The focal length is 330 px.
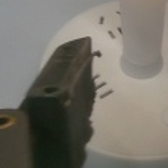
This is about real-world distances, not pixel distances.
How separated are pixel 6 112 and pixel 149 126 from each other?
0.096m

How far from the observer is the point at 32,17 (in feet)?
0.848

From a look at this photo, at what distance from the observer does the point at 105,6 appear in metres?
0.213

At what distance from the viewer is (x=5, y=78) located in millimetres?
225

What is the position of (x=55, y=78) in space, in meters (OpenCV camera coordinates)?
(-0.007, -0.002, 0.082)

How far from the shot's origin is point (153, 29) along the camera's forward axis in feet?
0.495

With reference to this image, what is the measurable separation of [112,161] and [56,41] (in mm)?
80

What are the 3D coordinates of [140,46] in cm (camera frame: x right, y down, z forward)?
(2.8, -1.9, 16.0)

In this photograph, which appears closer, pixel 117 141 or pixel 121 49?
pixel 117 141

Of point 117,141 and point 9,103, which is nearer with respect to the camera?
point 117,141

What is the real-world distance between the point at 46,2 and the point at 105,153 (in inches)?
6.07

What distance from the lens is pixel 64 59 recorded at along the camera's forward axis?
0.092 m

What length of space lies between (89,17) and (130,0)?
7.2cm

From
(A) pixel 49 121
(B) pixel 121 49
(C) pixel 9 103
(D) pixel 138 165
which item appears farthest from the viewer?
(C) pixel 9 103

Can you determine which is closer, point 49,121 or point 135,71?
point 49,121

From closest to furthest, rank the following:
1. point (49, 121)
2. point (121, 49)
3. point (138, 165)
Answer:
point (49, 121) < point (138, 165) < point (121, 49)

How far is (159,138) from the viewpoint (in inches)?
6.09

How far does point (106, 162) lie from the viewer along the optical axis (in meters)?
0.160

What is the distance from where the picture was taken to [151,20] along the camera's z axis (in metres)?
0.146

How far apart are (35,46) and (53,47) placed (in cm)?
4.6

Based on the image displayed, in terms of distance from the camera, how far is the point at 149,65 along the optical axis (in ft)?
0.560

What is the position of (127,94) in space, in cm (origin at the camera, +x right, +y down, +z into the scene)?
(2.3, 0.5, 17.1)

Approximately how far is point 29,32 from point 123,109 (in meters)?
0.114
